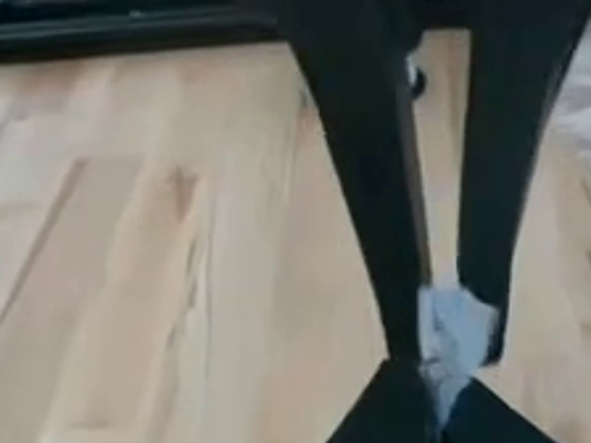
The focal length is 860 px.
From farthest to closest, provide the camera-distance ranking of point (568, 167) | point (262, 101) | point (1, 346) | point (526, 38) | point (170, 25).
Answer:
point (170, 25)
point (262, 101)
point (568, 167)
point (1, 346)
point (526, 38)

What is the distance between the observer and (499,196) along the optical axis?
0.409 feet

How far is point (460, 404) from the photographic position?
0.286ft

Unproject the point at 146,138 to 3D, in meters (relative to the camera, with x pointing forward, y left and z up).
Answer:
(0.517, 0.088, 0.049)

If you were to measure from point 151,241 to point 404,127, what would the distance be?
32.4 cm

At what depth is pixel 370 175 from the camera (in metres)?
0.129

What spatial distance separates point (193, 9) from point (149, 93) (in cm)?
9.1

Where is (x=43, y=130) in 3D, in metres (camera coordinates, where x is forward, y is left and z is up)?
(0.539, 0.154, 0.055)

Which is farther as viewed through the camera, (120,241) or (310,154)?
(310,154)

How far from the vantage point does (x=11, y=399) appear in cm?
36.8

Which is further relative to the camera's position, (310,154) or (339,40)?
(310,154)

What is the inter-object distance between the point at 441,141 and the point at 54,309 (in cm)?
22.3

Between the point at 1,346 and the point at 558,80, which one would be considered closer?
the point at 558,80

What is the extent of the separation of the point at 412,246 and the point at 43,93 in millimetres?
490

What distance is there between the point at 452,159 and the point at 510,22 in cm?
34.2

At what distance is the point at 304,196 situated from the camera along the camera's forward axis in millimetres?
451

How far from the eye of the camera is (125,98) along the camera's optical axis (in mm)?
558

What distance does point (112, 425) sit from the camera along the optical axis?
0.349 m

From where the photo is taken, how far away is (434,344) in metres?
0.124

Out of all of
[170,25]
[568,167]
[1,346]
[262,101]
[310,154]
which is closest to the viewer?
[1,346]

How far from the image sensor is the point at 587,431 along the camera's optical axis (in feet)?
1.023

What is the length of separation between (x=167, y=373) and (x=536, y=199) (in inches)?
7.79

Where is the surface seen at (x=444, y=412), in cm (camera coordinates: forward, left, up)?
(8.5, -1.5, -1.9)
